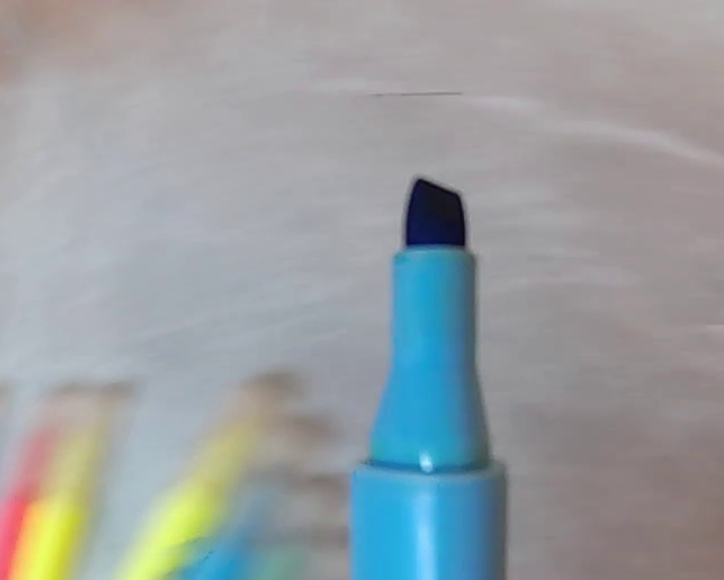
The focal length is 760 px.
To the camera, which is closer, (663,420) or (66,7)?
(663,420)

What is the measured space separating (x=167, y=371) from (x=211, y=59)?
13.5cm

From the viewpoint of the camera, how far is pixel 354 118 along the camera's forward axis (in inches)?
10.43

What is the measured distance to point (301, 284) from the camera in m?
0.238

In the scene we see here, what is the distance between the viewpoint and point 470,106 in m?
0.257

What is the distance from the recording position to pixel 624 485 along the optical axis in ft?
0.624

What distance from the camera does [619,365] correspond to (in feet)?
0.674

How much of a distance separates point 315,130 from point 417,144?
38 millimetres

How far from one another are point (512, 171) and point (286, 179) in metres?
0.076

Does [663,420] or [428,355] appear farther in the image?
[663,420]

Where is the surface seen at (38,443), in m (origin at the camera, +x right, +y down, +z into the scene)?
(-0.107, 0.048, 0.228)

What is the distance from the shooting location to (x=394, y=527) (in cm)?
5.9

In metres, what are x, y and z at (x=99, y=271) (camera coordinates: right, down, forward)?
(-0.093, -0.008, 0.258)

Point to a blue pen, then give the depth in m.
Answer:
[422, 559], 0.058 m

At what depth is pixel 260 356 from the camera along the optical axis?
0.230 meters

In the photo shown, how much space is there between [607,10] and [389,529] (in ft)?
0.861

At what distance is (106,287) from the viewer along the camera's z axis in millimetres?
254

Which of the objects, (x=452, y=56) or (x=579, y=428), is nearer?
(x=579, y=428)
